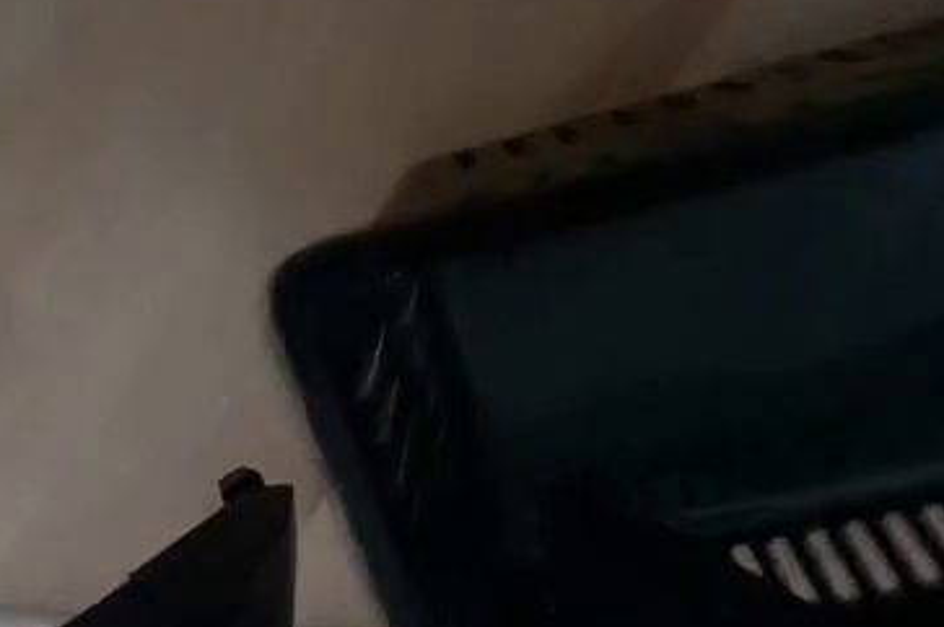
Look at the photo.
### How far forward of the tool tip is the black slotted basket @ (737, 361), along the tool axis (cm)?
About 4.3 cm.

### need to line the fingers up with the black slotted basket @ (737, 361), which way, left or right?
Right.

